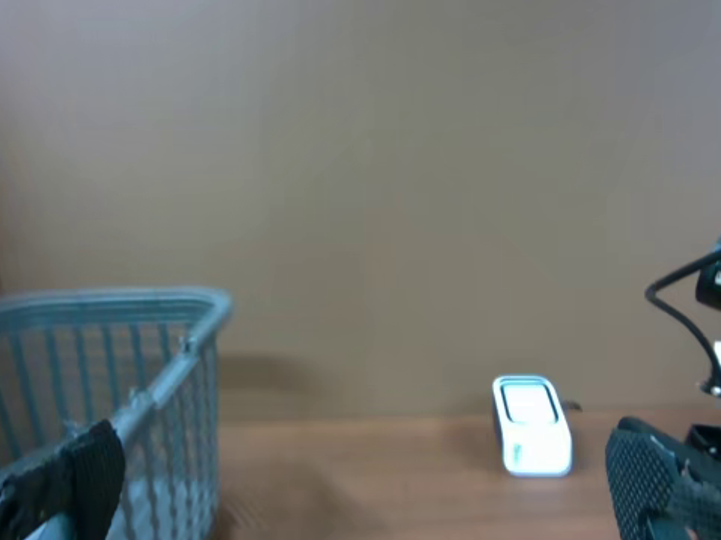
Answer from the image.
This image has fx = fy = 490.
**Question:** Tell me how far into the scene the point at 235,439 sits, measured from the camera. Roughly is fine. Tell me briefly.
**Answer:** The distance between the lens and the point at 235,439 is 76 centimeters.

**Question:** Tell me the distance between the point at 95,128 and the point at 362,233. Roughly is fine. Tell me briefly.
**Answer:** The point at 95,128 and the point at 362,233 are 41 centimeters apart.

**Question:** Not the pixel distance, the real one: how far is the point at 252,97 from the point at 521,69? Roughly is fine. Tell me briefly.
**Answer:** The point at 521,69 lies at a distance from the point at 252,97 of about 38 centimeters.

